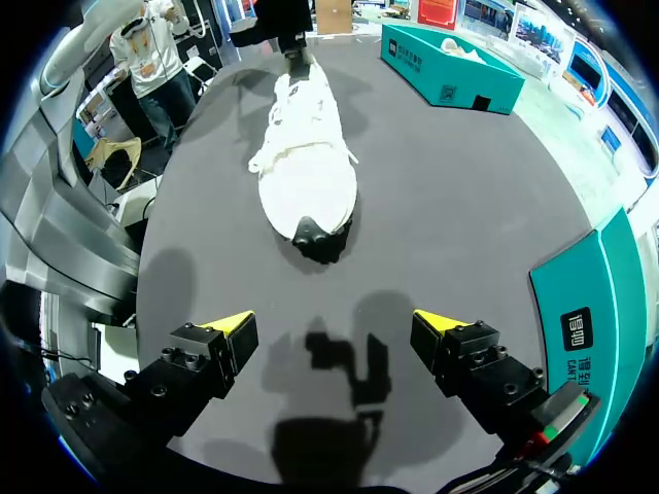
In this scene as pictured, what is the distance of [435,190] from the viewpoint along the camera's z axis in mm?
294

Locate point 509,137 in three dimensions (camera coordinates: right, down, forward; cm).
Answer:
(41.8, -23.7, 35.6)

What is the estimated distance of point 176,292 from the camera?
0.246 m

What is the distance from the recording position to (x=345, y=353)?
210 millimetres

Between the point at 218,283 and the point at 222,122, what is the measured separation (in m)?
0.383

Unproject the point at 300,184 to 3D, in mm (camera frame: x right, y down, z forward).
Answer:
(-32, -49, 201)

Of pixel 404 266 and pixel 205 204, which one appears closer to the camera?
pixel 404 266

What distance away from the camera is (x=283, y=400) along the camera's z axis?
7.36 inches

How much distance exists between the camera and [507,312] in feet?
0.682

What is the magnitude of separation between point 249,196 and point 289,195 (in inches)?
5.45

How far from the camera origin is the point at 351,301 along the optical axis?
0.774 feet

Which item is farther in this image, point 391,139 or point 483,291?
point 391,139

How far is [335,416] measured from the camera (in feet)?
0.581

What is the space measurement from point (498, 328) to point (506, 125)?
1.651 ft

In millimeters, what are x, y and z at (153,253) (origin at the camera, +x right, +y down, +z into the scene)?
(-305, 29, 276)

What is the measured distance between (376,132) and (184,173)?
1.243ft

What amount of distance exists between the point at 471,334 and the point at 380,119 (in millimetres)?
408

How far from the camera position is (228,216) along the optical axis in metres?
0.296

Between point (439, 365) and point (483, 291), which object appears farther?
point (483, 291)

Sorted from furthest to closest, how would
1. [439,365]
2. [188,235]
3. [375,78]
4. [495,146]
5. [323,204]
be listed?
[375,78] → [495,146] → [188,235] → [323,204] → [439,365]

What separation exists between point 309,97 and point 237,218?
191 millimetres

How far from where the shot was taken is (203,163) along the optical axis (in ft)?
1.169

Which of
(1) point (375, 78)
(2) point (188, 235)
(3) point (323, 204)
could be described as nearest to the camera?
(3) point (323, 204)
